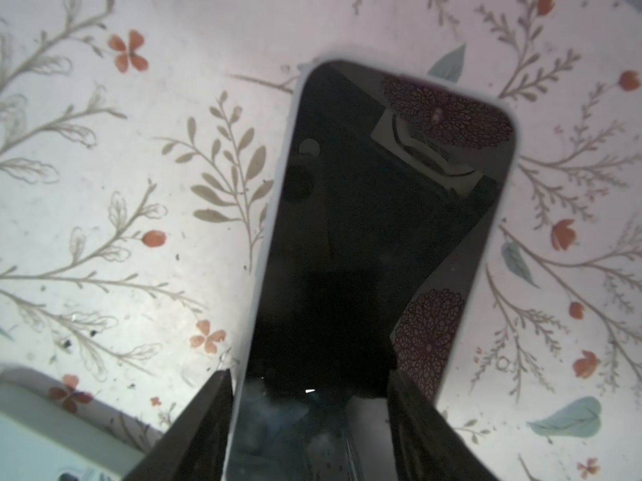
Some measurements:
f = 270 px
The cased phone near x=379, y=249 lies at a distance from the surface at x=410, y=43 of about 7 centimeters.
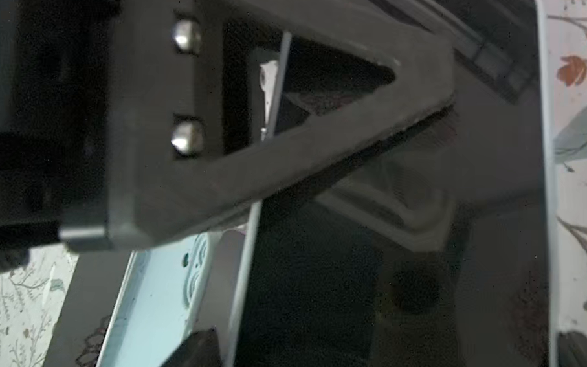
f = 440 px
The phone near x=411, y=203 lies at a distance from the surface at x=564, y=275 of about 8 centimeters.
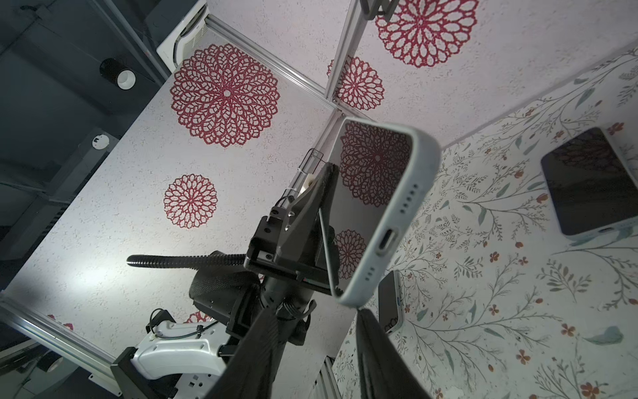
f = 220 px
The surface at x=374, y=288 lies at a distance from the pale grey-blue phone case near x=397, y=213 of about 3 centimeters.
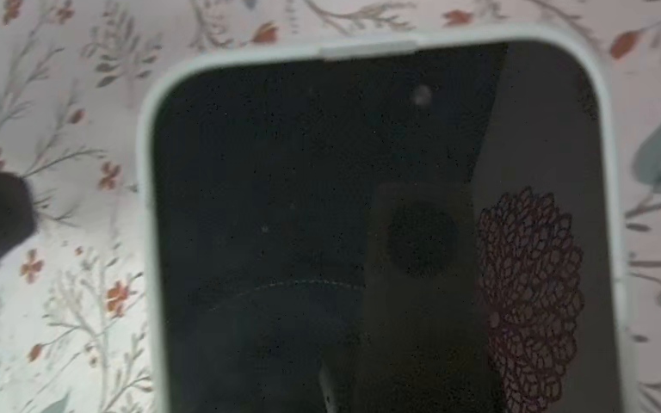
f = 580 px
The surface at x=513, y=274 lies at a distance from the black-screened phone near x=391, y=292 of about 2 centimeters.
